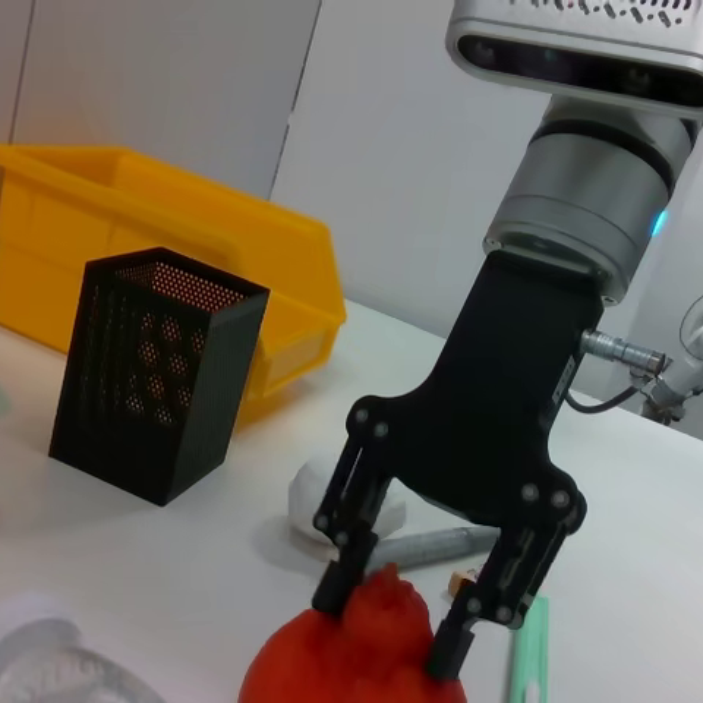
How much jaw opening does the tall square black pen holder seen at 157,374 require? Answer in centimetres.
Around 10cm
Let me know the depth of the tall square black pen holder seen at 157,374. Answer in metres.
Around 0.45m
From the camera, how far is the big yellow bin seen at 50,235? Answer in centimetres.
Around 58cm
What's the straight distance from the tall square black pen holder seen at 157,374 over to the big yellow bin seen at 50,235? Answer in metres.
Around 0.19m
